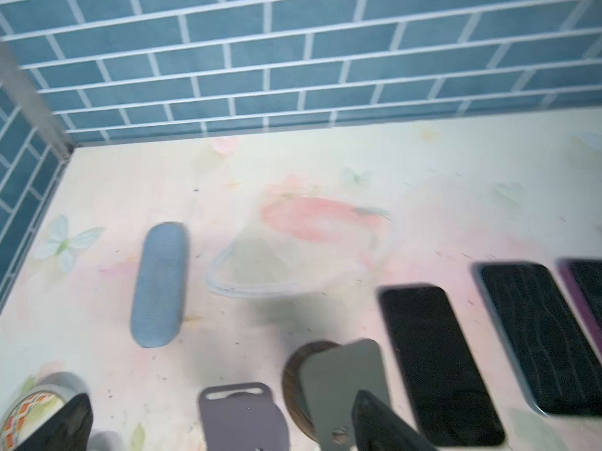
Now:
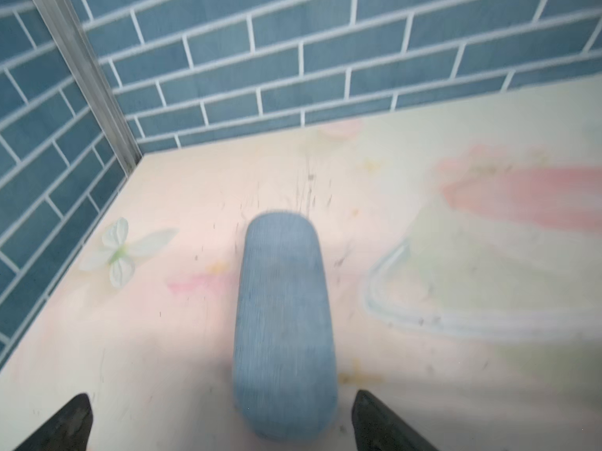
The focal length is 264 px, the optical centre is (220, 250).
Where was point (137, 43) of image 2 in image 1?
[57, 59]
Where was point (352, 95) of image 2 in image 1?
[236, 114]
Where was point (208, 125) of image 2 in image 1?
[129, 125]
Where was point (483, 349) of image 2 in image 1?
[245, 302]
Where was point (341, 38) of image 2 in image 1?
[221, 76]
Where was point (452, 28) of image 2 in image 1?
[293, 81]
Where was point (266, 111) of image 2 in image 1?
[174, 119]
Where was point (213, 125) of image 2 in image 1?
[133, 125]
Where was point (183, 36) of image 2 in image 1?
[98, 59]
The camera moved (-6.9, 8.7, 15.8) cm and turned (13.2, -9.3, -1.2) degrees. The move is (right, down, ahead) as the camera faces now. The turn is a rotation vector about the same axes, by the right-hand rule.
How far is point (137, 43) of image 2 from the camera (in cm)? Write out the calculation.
Same point in image 1: (57, 59)
Lens distortion: small, but non-square pixels can throw off triangulation
Estimated depth ≈ 38.8 cm
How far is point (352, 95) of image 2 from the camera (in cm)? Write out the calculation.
Same point in image 1: (236, 114)
Lens distortion: small, but non-square pixels can throw off triangulation
Estimated depth ≈ 38.0 cm
